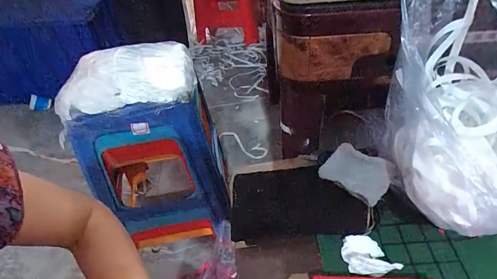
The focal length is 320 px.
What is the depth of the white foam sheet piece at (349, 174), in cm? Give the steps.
Edges: (330, 156), (387, 189)
True size: about 8.4 cm
Size in pixels = sqrt((387 - 330)^2 + (189 - 156)^2) = 66 px
Distance from the camera = focal length * true size / size in pixels = 320 * 8.4 / 66 = 40.7 cm
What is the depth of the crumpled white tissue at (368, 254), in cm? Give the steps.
Edges: (341, 255), (403, 264)
True size: about 7.8 cm
Size in pixels = sqrt((403 - 341)^2 + (264 - 255)^2) = 63 px
Distance from the camera = focal length * true size / size in pixels = 320 * 7.8 / 63 = 39.6 cm
